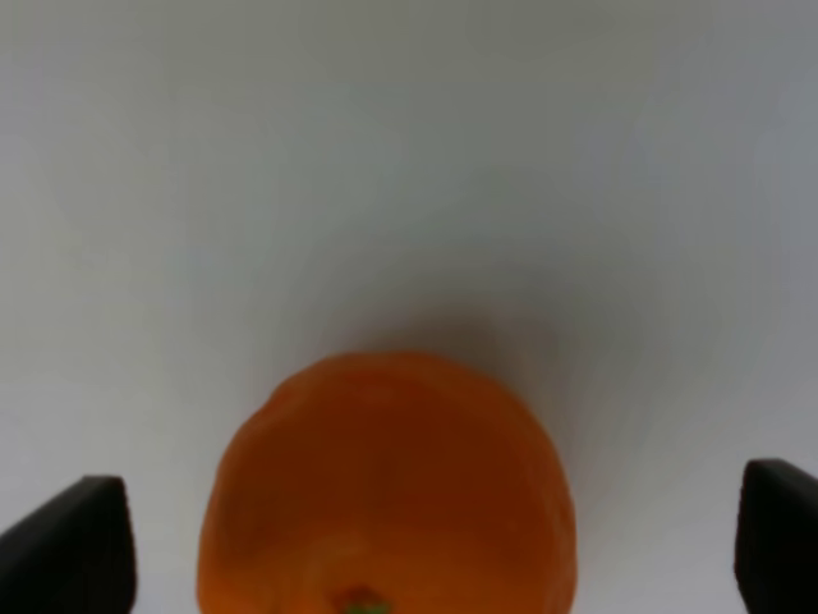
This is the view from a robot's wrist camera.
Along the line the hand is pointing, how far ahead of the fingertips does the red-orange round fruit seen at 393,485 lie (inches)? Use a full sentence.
In the pointing direction, the distance still to close between the jaws and the red-orange round fruit seen at 393,485 is 0.4 inches.

